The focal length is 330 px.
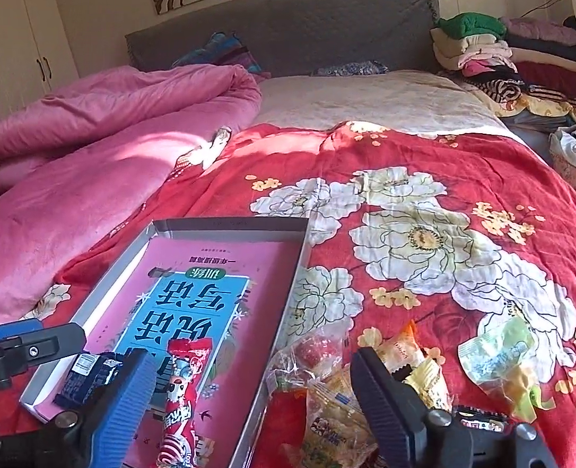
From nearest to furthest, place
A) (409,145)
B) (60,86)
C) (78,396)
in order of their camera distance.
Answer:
1. (78,396)
2. (409,145)
3. (60,86)

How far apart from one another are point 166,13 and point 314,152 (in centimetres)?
218.3

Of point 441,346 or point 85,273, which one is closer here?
point 441,346

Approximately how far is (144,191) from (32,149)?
1.387 ft

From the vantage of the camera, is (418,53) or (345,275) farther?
(418,53)

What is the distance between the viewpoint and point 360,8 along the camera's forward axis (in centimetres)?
159.7

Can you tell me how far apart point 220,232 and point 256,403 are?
0.816ft

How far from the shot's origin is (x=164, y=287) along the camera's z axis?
1.155ft

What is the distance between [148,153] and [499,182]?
0.654 m

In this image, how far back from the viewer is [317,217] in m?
0.419

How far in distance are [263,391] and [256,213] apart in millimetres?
285

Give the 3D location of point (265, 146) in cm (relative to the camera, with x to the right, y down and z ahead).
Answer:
(-4.4, -18.0, 65.4)

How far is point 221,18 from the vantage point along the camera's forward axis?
178.6 cm

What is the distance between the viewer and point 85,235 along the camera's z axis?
434 mm

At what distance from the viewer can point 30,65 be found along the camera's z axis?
1726 mm

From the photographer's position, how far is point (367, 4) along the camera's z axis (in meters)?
1.576

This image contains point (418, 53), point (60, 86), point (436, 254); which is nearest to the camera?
point (436, 254)

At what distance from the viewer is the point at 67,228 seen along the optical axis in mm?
414

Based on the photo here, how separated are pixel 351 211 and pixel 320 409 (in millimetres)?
283

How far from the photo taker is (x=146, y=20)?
1955 mm

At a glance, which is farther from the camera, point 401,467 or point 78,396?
point 78,396

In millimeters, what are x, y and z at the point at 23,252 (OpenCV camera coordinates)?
(-372, 17, 349)

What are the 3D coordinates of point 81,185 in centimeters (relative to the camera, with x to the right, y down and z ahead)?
(-36.1, -9.5, 49.1)
